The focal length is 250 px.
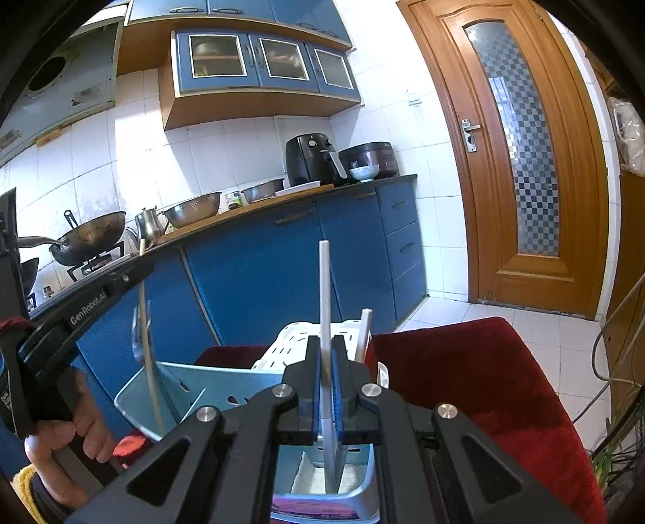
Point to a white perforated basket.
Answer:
(306, 335)

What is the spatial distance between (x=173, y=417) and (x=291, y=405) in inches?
7.71

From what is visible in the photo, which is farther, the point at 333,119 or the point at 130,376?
the point at 333,119

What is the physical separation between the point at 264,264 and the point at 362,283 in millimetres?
479

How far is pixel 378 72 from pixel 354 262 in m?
1.203

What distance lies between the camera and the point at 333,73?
1061 mm

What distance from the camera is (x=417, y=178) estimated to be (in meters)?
1.279

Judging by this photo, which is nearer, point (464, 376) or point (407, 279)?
point (464, 376)

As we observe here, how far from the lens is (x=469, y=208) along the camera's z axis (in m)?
1.122

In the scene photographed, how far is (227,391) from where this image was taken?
0.163m

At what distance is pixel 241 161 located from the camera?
112.2 centimetres

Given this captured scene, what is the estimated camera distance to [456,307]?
1.343 m

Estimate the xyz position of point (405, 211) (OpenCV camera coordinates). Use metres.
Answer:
(0.448, -0.378, 1.262)

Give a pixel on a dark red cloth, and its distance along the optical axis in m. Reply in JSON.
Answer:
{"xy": [483, 386], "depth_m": 0.223}

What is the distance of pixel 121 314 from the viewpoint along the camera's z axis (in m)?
0.452

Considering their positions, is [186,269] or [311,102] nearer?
[186,269]

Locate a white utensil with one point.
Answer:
(324, 290)

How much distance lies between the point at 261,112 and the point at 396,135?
0.781m

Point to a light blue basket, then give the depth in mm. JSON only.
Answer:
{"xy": [161, 386], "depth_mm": 178}

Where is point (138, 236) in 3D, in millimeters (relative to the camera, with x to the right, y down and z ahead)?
(-742, -175, 783)

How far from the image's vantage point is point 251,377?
150 mm
